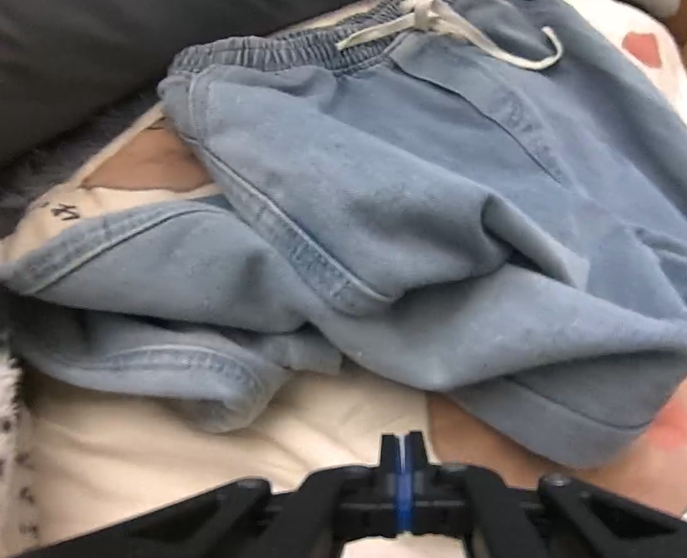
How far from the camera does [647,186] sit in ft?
0.990

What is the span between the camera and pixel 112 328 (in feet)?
0.620

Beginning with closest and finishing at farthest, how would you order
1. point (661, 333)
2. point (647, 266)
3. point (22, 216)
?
1. point (661, 333)
2. point (647, 266)
3. point (22, 216)

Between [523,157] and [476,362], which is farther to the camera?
[523,157]

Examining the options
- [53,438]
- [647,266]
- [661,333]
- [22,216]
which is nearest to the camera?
[661,333]

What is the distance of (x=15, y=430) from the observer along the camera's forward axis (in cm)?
14.7

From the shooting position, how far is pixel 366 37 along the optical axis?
366 millimetres

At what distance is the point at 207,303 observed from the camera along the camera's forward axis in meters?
0.183

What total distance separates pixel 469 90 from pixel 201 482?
0.316m

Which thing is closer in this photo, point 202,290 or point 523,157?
point 202,290

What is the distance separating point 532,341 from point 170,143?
0.279m

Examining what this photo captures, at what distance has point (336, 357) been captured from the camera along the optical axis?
0.662ft

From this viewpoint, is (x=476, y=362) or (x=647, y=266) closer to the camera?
(x=476, y=362)

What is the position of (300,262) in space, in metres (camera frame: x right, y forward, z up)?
(-0.017, 0.191, 0.007)

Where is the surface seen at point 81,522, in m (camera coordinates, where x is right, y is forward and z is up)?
(-0.124, 0.172, -0.105)

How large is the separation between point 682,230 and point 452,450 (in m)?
0.224

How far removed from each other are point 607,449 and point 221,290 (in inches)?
7.03

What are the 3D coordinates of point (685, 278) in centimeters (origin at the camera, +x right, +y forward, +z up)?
(21.2, 24.3, 0.5)

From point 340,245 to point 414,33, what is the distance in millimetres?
273

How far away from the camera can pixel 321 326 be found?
0.191 meters

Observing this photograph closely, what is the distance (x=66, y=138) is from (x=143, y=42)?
98 millimetres

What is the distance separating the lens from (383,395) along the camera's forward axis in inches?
8.78

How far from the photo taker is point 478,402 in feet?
0.650
